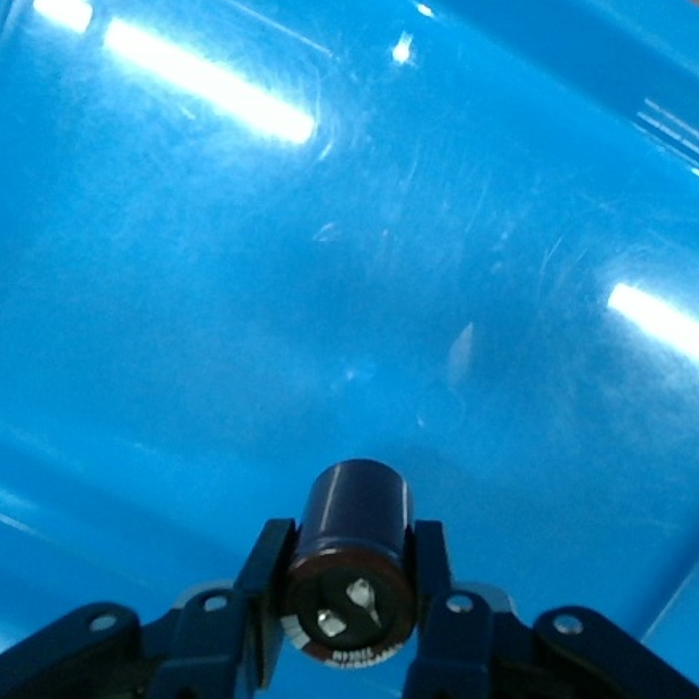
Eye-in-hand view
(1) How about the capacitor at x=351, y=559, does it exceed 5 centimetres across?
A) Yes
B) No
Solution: B) No
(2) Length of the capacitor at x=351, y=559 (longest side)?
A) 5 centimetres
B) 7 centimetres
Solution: A) 5 centimetres
